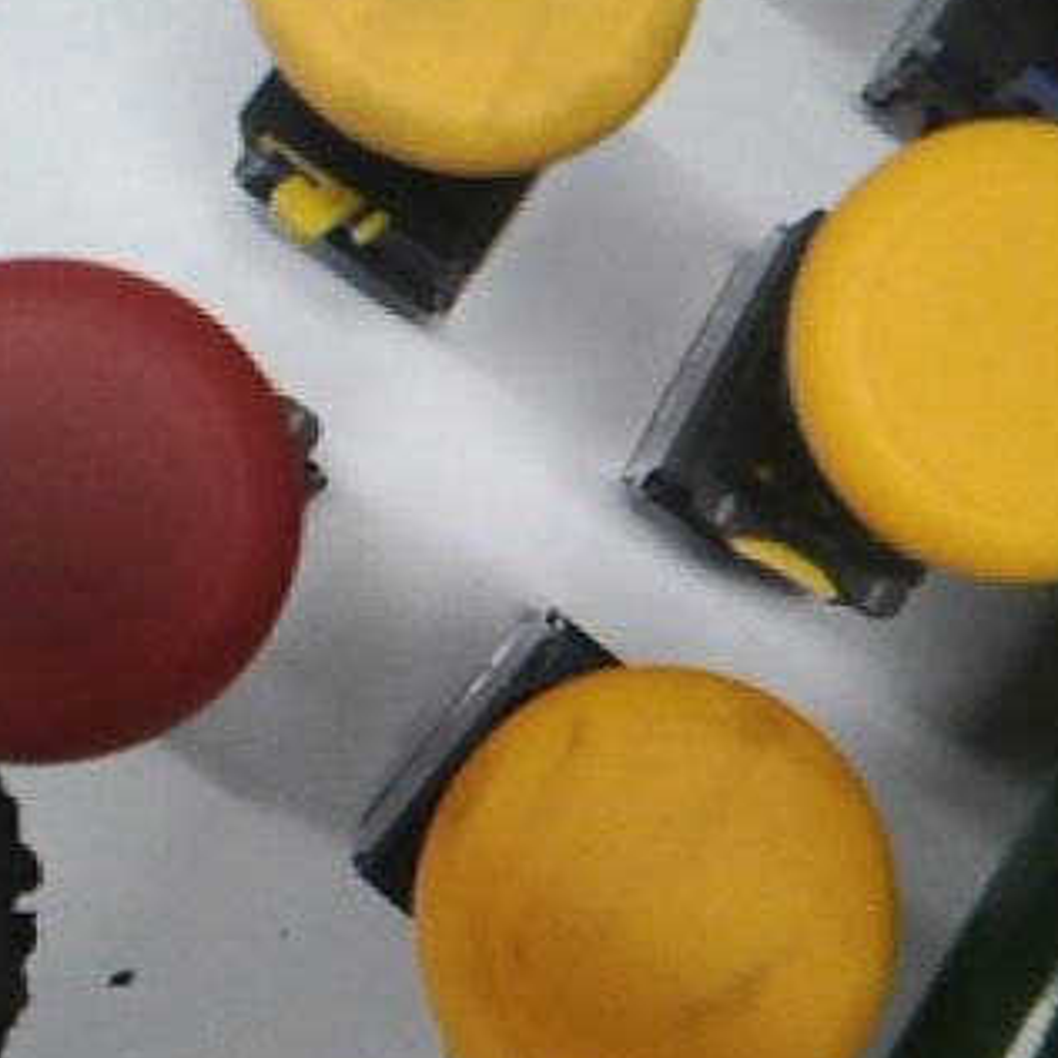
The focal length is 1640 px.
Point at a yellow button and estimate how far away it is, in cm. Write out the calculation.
Pixel: (654, 902)
Edges: (416, 917), (895, 917)
Apparent span = 895 - 416 = 479 px
Actual span ~ 3.8 cm
Distance from the camera = focal length * actual span / apparent span = 1640 * 3.8 / 479 = 13.0 cm
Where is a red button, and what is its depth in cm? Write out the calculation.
Pixel: (35, 513)
Edges: (40, 262), (40, 758)
Apparent span = 758 - 262 = 496 px
Actual span ~ 3.7 cm
Distance from the camera = focal length * actual span / apparent span = 1640 * 3.7 / 496 = 12.2 cm
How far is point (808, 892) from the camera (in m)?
0.128
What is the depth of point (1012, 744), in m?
0.210
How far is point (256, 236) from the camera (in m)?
0.201
